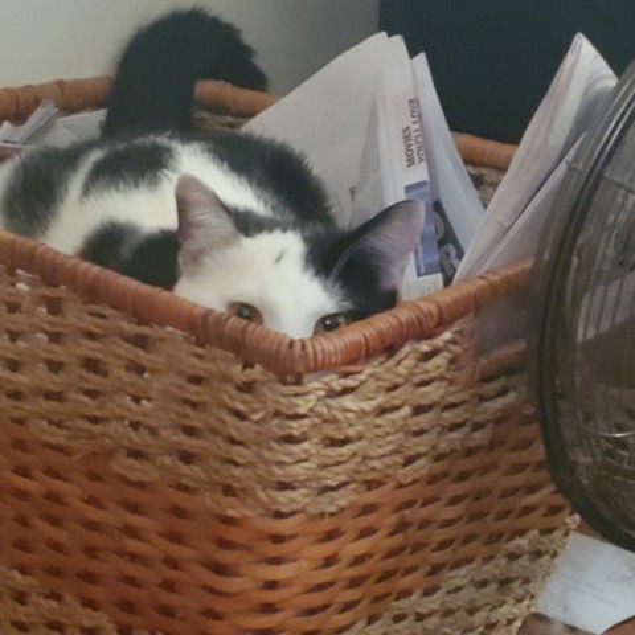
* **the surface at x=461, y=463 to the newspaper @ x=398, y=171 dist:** 8.6 in.
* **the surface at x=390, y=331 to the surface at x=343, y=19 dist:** 28.6 in.
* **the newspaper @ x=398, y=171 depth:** 43.0 in.
